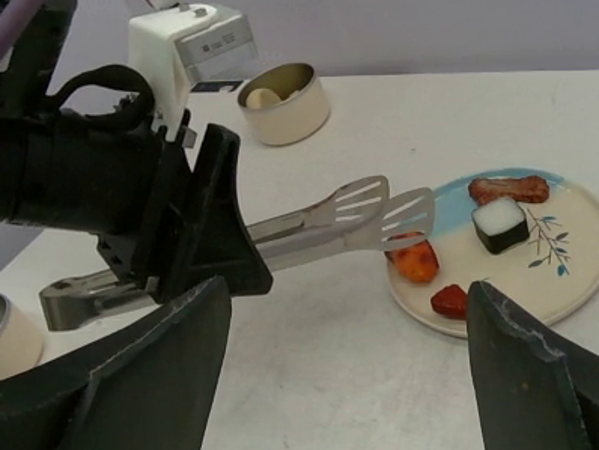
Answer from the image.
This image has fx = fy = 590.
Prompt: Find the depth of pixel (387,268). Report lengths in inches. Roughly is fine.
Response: 22

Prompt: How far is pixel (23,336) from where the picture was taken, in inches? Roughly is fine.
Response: 26

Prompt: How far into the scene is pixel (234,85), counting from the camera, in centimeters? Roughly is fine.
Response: 103

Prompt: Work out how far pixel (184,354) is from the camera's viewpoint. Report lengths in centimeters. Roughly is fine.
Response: 12

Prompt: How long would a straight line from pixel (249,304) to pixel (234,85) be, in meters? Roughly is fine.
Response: 0.53

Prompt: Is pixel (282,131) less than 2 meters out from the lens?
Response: Yes

